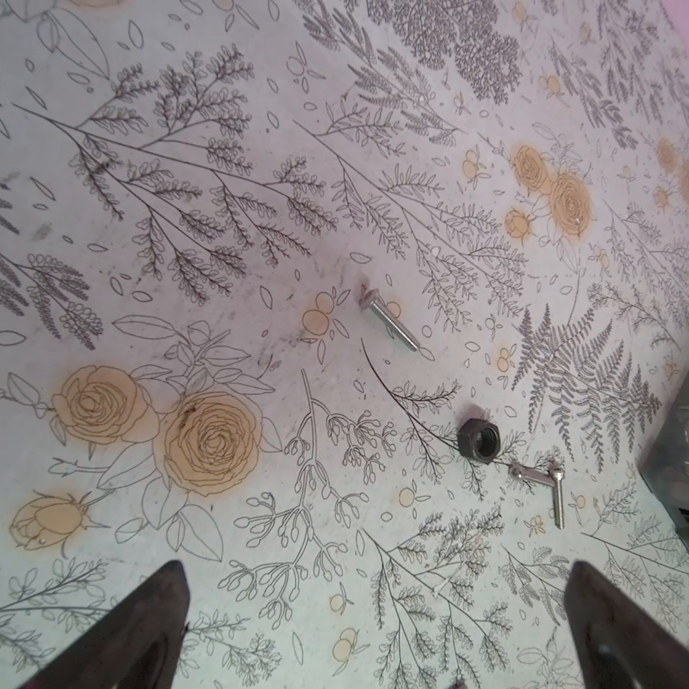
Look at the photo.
Input: To reach the silver screw seen at (370,302) starting at the black nut seen at (477,436), which would be the wrong way to move in the image, right or left?
Output: right
Input: Once the picture is rotated 180 degrees, which would have the smaller top-origin y pixel value, the silver screw seen at (370,302) or the black nut seen at (477,436)?
Output: the black nut
Input: Sliding the black nut seen at (477,436) straight sideways in the image until it meets the silver screw seen at (370,302), which direction would it travel: left or right?
Output: left
